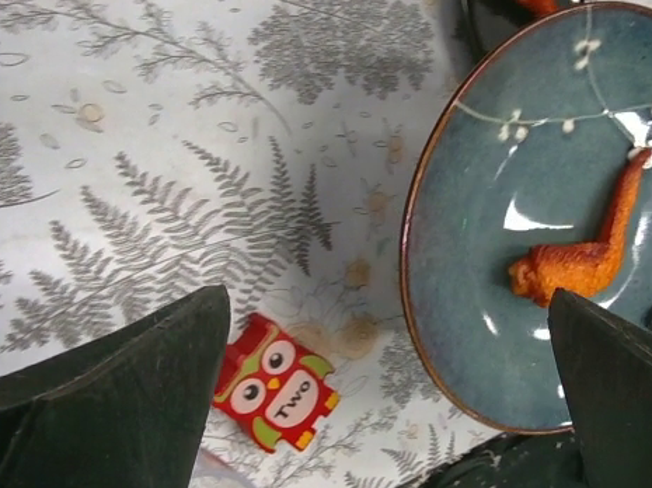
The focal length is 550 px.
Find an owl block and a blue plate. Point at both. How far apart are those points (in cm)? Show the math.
Owl block: pixel (272, 390), depth ~ 27.5 cm
Blue plate: pixel (603, 79), depth ~ 25.7 cm
Offset across the image ~ 21.9 cm
Depth offset = 27.5 - 25.7 = 1.8 cm
Total distance = sqrt(offset across the image**2 + depth offset**2) = sqrt(21.9**2 + 1.8**2) = 22.0 cm
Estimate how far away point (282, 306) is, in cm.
29.3
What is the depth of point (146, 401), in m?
0.102
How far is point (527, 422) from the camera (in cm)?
27.1
